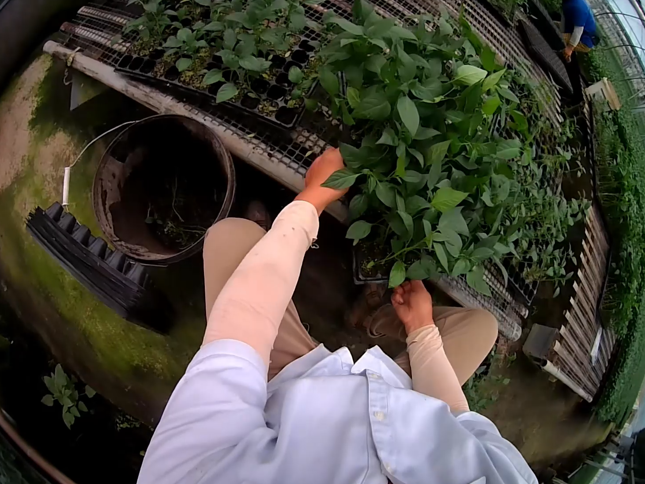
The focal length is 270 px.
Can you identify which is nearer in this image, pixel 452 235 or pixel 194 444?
pixel 194 444

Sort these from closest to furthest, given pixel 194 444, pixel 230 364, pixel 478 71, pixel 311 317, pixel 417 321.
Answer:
pixel 194 444
pixel 230 364
pixel 478 71
pixel 417 321
pixel 311 317

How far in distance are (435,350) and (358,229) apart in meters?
0.278

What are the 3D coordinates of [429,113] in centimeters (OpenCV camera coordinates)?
(19.5, -23.4, 43.1)

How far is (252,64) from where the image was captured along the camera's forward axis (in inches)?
14.85

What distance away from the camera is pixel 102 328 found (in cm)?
69.7

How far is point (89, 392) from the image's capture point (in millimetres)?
670

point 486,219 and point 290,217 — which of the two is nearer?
point 290,217

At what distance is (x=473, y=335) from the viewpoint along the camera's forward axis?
49.8 cm

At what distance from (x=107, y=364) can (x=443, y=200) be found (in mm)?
1152

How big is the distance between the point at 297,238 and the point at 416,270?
20.4 cm

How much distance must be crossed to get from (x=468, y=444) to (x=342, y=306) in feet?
2.334

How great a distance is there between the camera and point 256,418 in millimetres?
184

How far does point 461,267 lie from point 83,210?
1129 millimetres

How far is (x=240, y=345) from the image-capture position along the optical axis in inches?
9.94

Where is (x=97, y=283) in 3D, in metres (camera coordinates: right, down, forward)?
(-0.315, 0.059, 0.280)

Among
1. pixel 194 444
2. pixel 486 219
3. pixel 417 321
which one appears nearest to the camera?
pixel 194 444

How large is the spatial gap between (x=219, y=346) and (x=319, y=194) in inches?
10.14

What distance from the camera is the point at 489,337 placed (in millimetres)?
498

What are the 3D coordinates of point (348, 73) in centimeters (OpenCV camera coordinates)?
(4.7, -29.9, 41.6)

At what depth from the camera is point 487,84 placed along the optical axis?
1.156 feet

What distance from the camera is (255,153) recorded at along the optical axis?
1.852 ft
